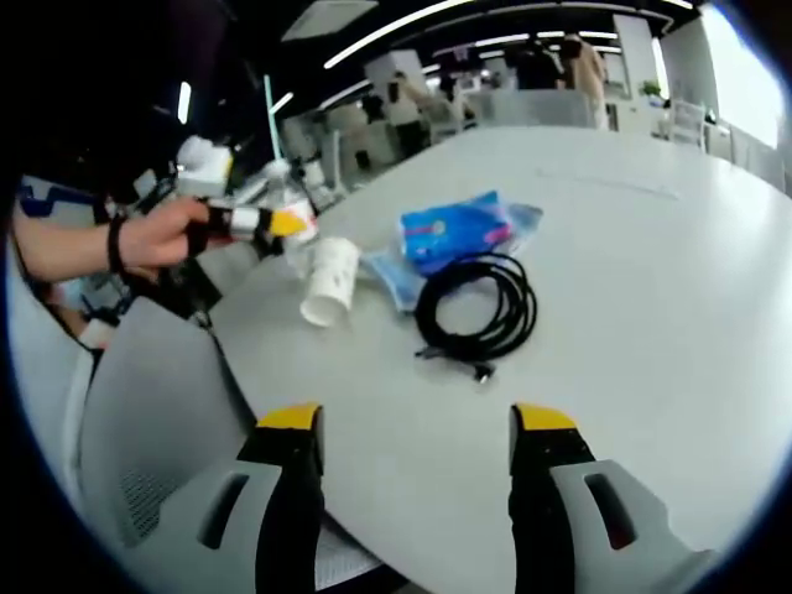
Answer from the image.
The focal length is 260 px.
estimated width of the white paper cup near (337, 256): 4.6 centimeters
